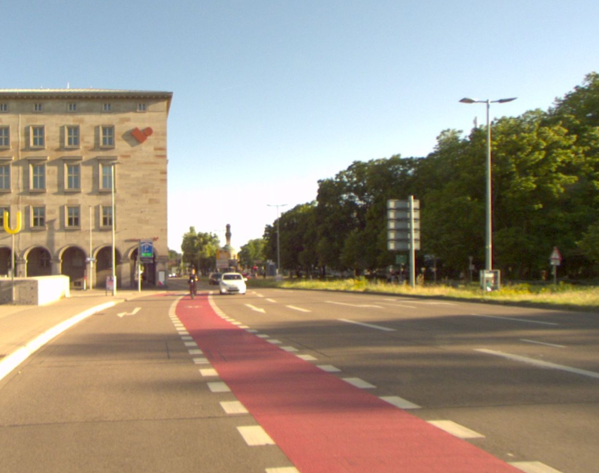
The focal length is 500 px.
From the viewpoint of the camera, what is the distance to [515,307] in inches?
748

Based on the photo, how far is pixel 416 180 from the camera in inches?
2975

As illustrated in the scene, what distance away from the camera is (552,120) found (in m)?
63.3

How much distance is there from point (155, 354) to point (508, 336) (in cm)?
743

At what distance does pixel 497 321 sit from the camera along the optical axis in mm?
14960

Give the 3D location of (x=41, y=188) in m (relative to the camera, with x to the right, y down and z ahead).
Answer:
(-26.18, -5.24, 46.29)

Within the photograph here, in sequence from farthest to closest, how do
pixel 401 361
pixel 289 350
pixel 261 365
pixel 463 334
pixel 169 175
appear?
pixel 169 175 > pixel 463 334 > pixel 289 350 > pixel 401 361 > pixel 261 365

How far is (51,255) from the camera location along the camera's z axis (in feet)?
178

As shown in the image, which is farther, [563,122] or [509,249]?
[563,122]

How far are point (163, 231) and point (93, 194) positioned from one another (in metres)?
8.15

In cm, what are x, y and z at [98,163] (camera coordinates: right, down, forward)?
(-2053, -770, 4810)

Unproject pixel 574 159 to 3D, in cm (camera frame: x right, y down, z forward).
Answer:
(2668, -772, 6451)

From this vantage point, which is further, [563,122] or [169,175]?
[563,122]

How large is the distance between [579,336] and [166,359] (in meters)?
8.49

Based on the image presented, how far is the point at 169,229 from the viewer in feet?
164

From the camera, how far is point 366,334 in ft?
40.2

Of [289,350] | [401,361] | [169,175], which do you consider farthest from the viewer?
[169,175]

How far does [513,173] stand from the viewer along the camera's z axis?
204ft

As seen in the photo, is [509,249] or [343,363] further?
[509,249]

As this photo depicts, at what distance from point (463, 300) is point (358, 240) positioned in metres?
52.0

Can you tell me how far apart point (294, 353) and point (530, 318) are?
27.9 ft

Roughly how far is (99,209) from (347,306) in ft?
118

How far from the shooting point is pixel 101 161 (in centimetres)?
4822
